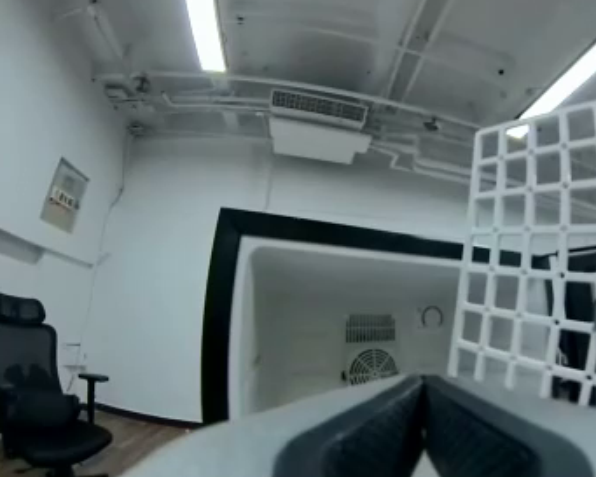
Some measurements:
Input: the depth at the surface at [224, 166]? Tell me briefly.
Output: Approximately 300cm.
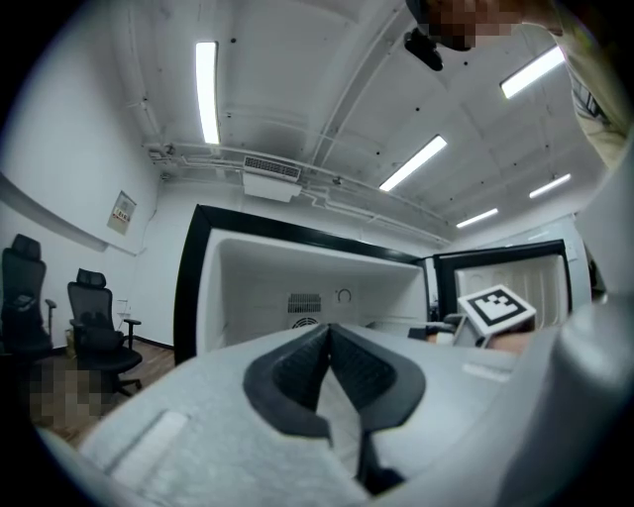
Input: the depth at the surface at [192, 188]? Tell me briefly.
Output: Approximately 215cm.
